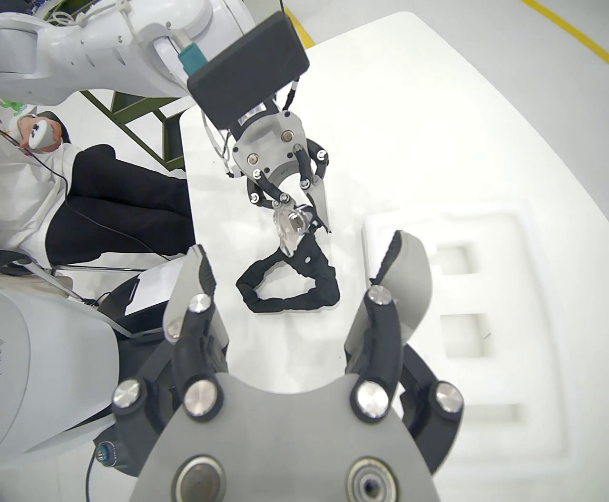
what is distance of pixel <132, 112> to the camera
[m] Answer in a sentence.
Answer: Pixel <132, 112> is at a depth of 0.894 meters.
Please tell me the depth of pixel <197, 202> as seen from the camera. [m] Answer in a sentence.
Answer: Relative to the camera, pixel <197, 202> sits at a depth of 0.459 meters.
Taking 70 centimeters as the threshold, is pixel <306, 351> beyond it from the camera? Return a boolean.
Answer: False
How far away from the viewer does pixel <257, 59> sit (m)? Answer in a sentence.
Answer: From the lens, pixel <257, 59> is about 0.118 meters away.
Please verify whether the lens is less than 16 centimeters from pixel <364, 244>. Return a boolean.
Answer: False
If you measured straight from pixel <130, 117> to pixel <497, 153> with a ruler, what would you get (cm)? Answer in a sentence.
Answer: The estimated distance from pixel <497, 153> to pixel <130, 117> is 119.3 centimeters.
